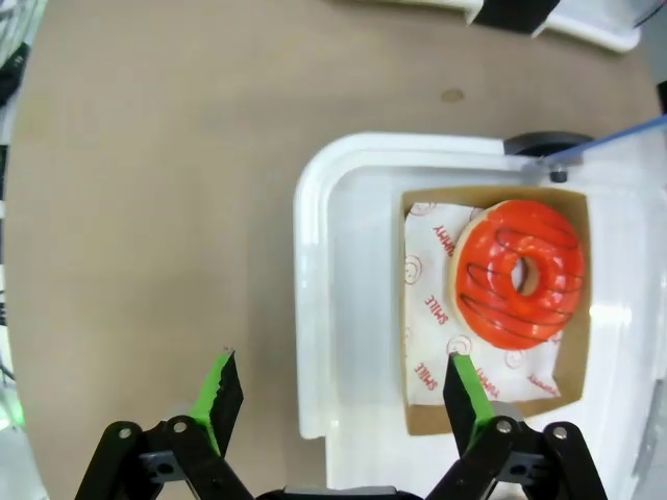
The point at (94,330) is at a depth of 23 cm.
The distance between the lens and the point at (569,25) is 22 cm.
The point at (197,188) sits 23 cm from the camera.
Measured point to point, the point at (317,15) and the point at (640,174) are 27 cm apart.
The camera's distance to the point at (658,239) comes out to 24 cm.
From the point at (569,25) to the point at (197,188) it is 31 cm.
The point at (640,174) has a depth from the camera of 22 cm.
The point at (658,239) lies at a distance from the point at (94,330) of about 46 cm.
